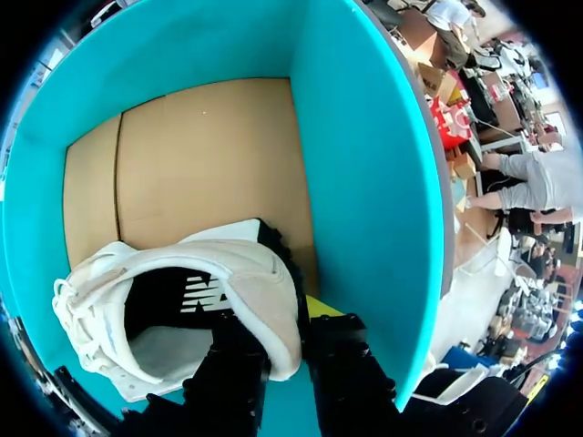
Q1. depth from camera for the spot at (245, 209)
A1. 17.0 cm

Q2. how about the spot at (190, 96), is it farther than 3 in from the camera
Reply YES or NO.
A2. YES

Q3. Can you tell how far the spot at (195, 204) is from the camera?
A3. 16.3 cm

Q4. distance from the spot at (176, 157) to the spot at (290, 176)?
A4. 11.5 cm

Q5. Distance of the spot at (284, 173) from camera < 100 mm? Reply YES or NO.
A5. NO

